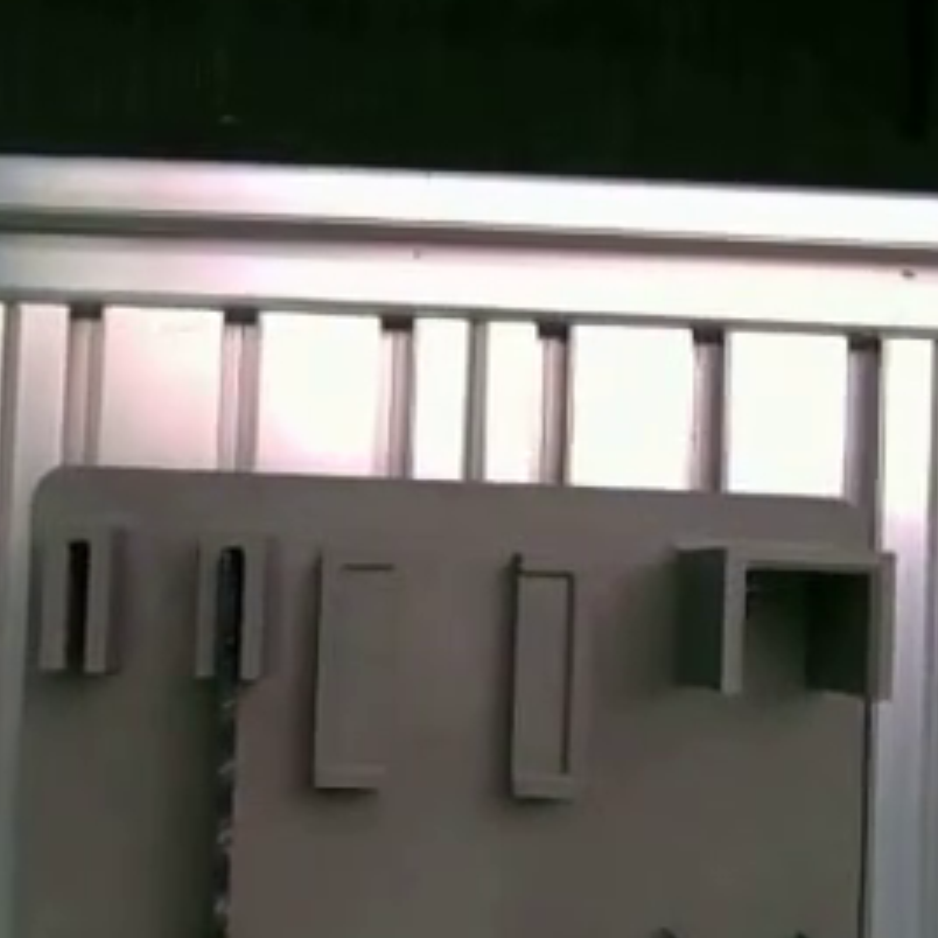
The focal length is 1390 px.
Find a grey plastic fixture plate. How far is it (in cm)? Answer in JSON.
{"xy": [554, 726], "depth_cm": 33.4}
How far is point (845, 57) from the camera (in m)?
1.13
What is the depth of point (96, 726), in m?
0.34
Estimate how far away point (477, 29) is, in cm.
112.9
